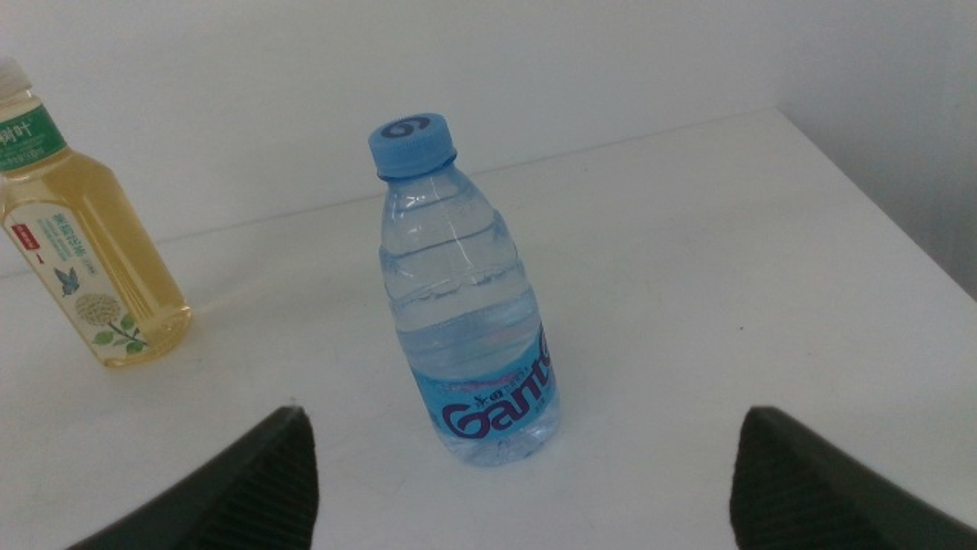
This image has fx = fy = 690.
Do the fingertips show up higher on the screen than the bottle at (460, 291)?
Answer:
No
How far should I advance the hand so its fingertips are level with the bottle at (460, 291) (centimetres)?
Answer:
16.2 cm
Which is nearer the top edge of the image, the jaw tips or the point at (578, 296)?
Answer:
The point at (578, 296)
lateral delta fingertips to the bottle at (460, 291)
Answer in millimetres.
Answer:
Left: 18 mm
